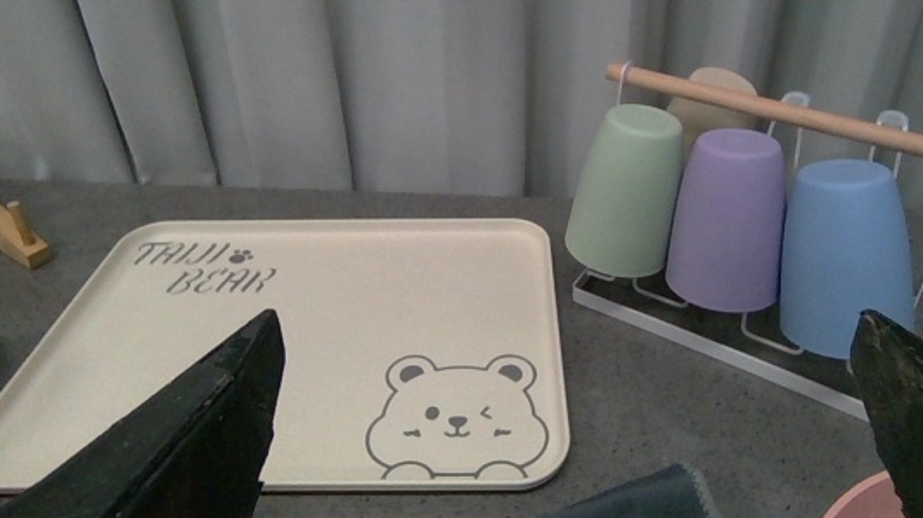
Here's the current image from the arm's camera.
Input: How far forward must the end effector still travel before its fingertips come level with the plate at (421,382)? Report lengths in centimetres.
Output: ~26.2cm
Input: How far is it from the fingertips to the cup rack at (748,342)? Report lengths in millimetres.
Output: ~437mm
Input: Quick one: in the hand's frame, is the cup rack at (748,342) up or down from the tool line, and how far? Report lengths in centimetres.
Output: 28.1cm down
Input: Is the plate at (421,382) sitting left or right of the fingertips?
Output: left
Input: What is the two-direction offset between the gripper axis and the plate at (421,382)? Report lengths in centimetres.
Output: 6.1cm left, 29.2cm down
